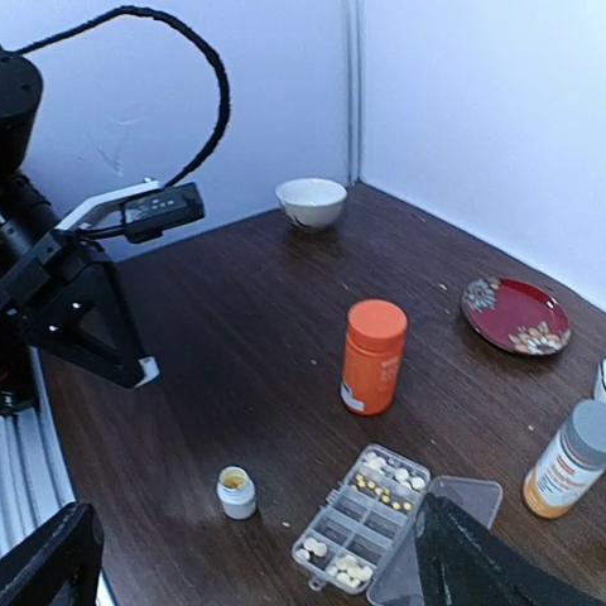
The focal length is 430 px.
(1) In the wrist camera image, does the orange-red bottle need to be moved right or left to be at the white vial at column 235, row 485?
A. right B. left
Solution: B. left
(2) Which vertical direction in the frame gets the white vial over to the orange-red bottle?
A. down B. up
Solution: B. up
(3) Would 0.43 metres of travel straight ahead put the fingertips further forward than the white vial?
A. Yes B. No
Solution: A. Yes
